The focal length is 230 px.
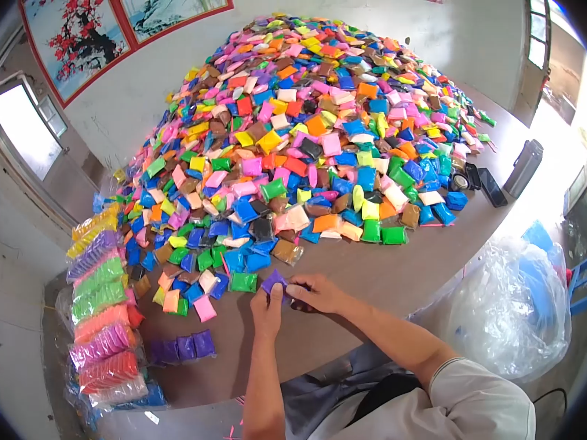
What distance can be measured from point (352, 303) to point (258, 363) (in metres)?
0.21

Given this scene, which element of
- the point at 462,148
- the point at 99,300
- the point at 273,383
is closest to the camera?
the point at 273,383

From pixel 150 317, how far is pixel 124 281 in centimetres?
15.0

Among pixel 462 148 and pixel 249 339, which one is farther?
pixel 462 148

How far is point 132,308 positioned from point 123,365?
20.4 cm

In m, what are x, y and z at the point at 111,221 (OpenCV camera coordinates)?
(-0.595, 0.006, 0.561)

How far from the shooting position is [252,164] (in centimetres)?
60.4

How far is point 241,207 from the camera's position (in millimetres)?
556

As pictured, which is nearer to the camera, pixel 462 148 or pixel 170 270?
pixel 170 270

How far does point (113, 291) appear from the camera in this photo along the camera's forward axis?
453 mm

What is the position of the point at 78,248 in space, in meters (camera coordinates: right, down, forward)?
(-0.755, 0.108, 0.516)

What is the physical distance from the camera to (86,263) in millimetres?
485

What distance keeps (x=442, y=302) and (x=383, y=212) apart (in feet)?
1.90

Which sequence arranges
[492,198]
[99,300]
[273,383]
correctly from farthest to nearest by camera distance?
[492,198], [99,300], [273,383]

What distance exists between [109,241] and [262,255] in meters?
0.49

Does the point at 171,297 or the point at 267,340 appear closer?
the point at 267,340

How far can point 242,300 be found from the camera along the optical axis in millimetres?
498

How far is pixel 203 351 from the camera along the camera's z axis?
1.385 feet

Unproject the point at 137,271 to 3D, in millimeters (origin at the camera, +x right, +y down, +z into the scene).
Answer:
(-484, 164, 568)

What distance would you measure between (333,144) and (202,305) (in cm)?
54.1

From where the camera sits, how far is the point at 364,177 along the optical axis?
1.865ft

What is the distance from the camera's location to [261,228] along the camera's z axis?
0.55m

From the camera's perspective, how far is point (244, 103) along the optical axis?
63.0 centimetres
